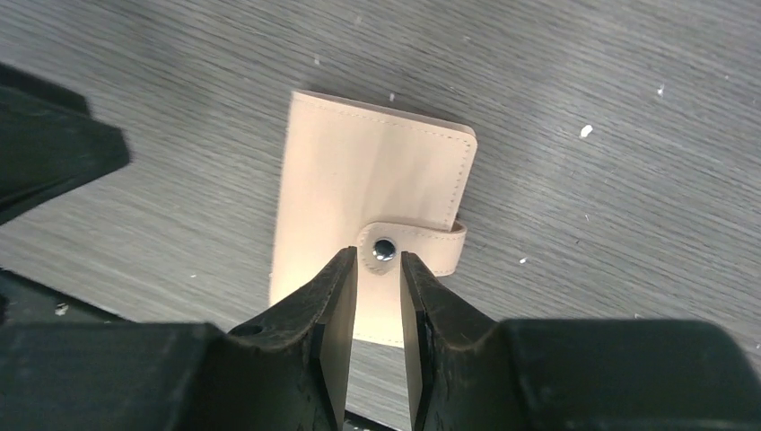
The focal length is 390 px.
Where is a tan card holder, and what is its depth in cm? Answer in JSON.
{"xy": [379, 161], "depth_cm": 14.4}
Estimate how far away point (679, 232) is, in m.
0.166
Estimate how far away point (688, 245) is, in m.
0.167
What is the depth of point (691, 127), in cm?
15.2
